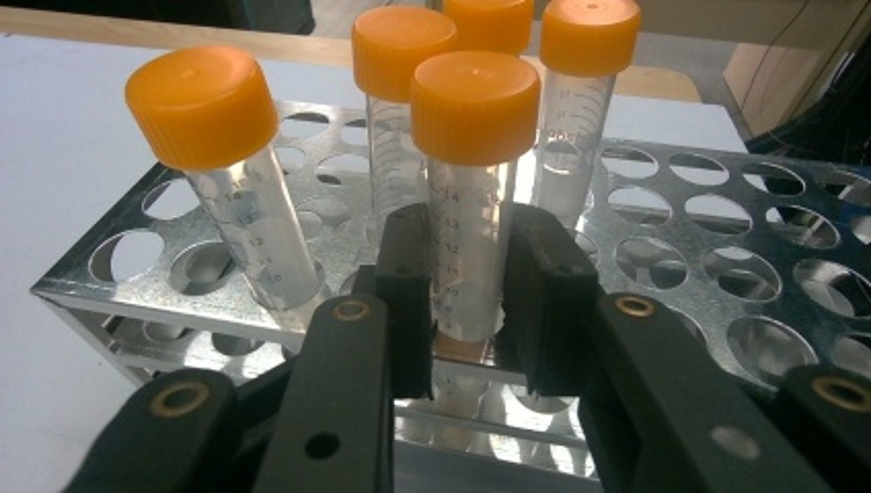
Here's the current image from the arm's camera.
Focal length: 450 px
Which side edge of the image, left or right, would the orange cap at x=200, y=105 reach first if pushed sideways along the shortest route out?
Left
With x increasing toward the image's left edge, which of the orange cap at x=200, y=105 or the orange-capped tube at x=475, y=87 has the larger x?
The orange cap
